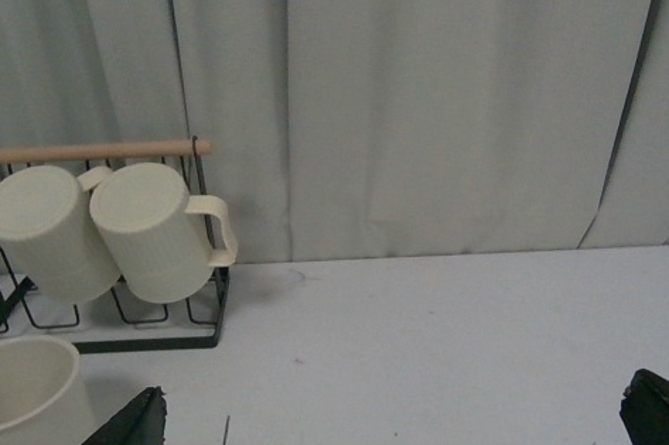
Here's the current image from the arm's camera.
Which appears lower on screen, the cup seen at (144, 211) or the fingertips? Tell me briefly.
The fingertips are lower in the camera image.
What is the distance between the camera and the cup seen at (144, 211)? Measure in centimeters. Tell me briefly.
Approximately 42.7 cm.
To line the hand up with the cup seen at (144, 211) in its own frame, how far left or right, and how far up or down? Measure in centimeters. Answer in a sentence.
It's 14.6 cm to the left and 10.9 cm down.
